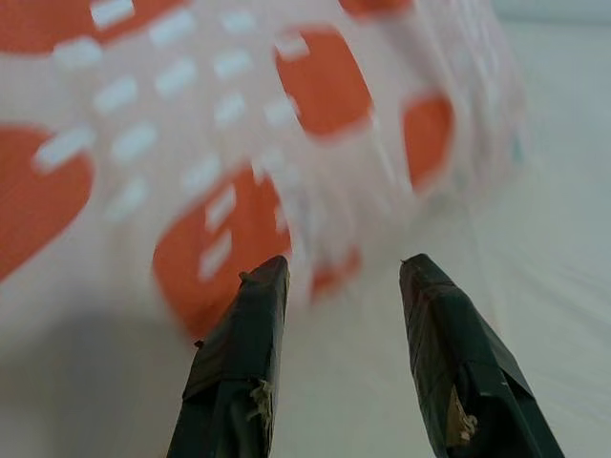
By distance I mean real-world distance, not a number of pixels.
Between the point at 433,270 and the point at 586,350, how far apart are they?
30.8 cm

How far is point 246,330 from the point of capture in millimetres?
71

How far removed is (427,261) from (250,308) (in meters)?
0.049

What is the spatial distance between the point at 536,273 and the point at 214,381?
37.0cm

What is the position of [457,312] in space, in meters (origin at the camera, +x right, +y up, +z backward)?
(0.029, -0.017, -0.075)

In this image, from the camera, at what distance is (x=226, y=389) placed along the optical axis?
6.4cm

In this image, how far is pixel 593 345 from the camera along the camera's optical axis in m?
0.316

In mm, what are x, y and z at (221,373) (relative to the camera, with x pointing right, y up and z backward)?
(-15, -25, -66)

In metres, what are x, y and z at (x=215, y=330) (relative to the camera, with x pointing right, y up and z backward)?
(-0.018, -0.021, -0.076)

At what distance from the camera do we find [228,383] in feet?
0.211

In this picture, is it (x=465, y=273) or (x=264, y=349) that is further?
(x=465, y=273)

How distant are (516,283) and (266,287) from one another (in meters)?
0.336

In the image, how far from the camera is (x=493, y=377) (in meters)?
0.064

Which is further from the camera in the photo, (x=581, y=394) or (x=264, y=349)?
(x=581, y=394)

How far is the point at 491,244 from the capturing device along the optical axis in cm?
37.3

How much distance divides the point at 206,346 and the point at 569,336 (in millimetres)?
350

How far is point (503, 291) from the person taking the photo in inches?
13.68

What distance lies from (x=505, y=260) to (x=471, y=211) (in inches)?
2.28

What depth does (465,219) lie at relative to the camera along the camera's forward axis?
1.257 ft

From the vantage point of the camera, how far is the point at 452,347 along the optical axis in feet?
0.227
